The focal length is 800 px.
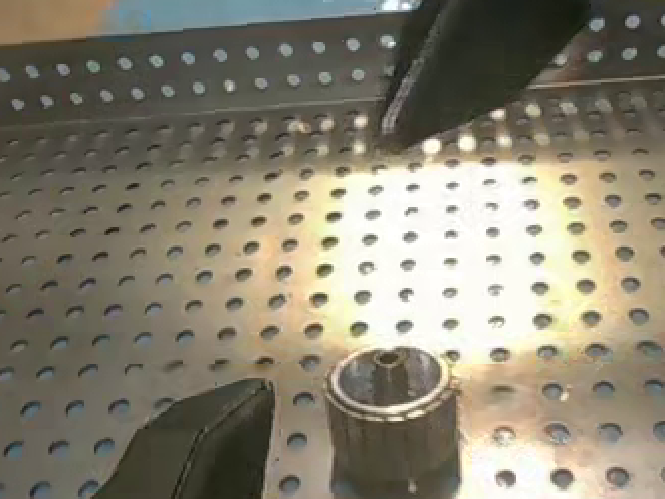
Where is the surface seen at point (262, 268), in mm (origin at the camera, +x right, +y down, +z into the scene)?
(-24, 7, 278)

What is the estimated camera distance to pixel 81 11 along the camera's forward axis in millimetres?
462

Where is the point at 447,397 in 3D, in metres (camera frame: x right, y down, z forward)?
(0.029, 0.037, 0.193)

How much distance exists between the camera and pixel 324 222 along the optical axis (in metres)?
0.29

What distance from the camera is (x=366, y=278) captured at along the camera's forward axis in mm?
266

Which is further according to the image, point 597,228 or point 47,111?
point 47,111

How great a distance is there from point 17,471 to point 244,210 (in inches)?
4.93

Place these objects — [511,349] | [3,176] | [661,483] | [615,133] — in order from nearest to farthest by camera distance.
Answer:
[661,483] < [511,349] < [615,133] < [3,176]

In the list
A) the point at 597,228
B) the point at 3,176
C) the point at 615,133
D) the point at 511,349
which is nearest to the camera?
the point at 511,349

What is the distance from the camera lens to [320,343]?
0.25 m

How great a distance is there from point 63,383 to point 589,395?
0.16m

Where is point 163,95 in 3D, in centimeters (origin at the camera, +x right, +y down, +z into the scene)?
(-7.5, -6.9, 37.2)

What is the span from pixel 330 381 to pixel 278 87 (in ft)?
0.62

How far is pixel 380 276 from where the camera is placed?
265 mm

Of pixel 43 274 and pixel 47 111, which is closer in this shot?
pixel 43 274

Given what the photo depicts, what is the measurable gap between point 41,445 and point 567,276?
0.558 feet

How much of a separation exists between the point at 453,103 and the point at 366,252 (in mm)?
153

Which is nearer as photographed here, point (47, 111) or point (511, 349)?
point (511, 349)

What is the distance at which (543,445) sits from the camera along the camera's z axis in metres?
0.20

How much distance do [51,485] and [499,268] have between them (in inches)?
6.00

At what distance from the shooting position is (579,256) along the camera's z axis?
257mm

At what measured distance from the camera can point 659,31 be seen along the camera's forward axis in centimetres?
32.5

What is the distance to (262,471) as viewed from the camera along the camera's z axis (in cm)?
9.8
